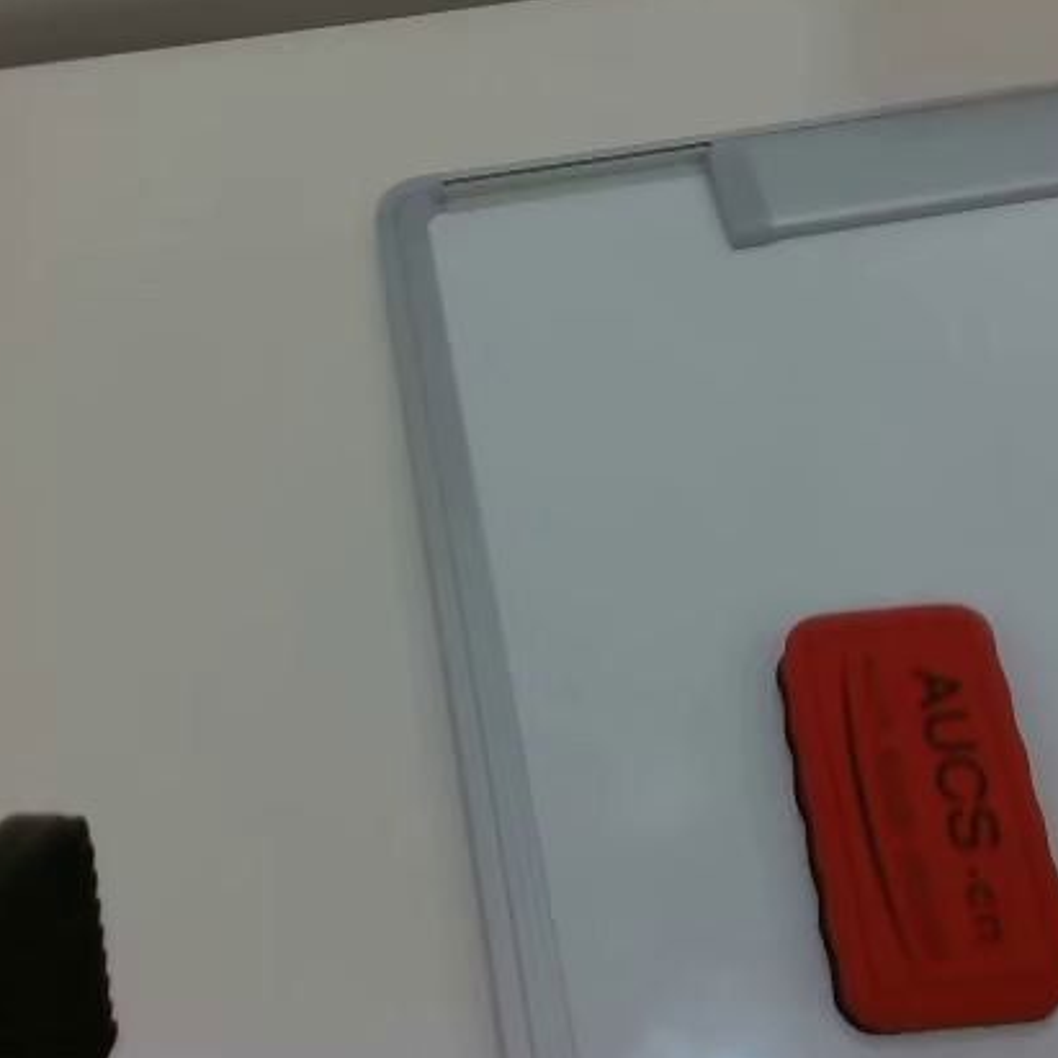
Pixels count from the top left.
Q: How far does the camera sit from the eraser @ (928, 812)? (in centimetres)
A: It's roughly 37.6 centimetres from the lens.
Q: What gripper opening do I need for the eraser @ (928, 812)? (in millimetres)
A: It measures about 55 millimetres.
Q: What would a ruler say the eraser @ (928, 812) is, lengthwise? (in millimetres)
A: Roughly 101 millimetres.
